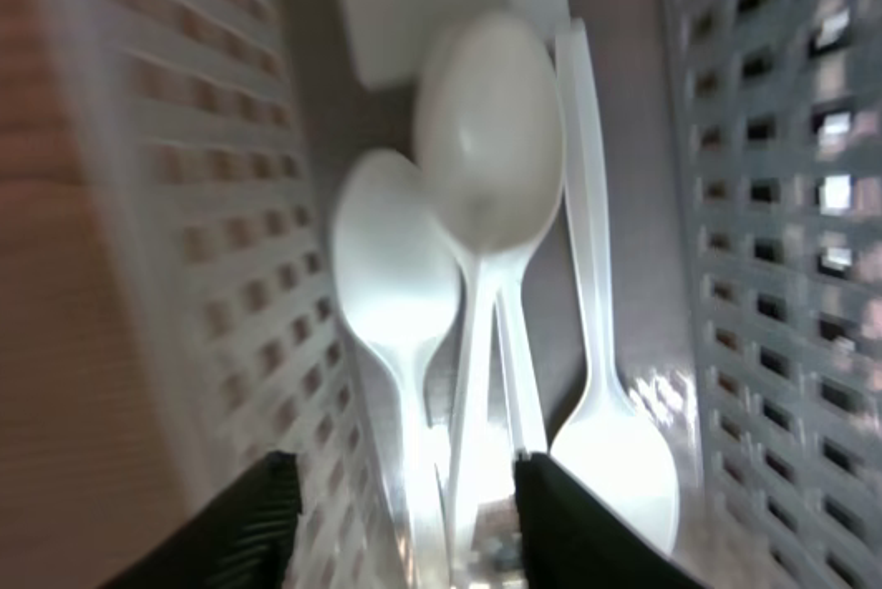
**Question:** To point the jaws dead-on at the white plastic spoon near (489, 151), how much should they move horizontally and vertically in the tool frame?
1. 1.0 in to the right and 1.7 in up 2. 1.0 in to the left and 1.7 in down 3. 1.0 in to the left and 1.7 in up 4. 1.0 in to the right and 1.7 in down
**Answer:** 1. 1.0 in to the right and 1.7 in up

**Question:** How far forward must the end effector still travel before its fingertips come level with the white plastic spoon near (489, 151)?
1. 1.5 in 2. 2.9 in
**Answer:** 2. 2.9 in

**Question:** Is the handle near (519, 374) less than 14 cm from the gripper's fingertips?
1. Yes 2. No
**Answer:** 1. Yes

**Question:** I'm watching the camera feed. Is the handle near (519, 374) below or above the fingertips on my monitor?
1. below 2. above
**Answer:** 2. above

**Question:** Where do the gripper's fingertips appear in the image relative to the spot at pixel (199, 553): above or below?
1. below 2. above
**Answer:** 2. above

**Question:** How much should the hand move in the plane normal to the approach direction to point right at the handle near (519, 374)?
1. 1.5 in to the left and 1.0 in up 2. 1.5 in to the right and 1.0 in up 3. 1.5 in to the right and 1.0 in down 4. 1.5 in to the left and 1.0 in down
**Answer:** 3. 1.5 in to the right and 1.0 in down

